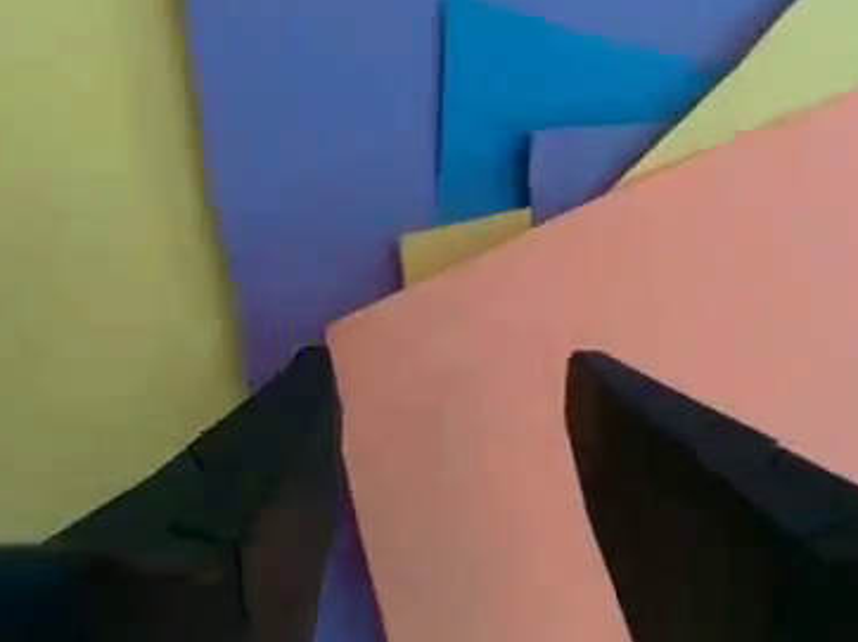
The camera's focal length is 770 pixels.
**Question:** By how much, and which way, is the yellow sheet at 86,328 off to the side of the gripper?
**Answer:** left 5.5 cm

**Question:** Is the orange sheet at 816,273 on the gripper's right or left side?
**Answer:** right

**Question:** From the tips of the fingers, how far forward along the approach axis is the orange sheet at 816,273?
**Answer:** roughly 8.8 cm

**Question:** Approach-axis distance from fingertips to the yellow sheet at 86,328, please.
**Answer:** roughly 0.7 cm

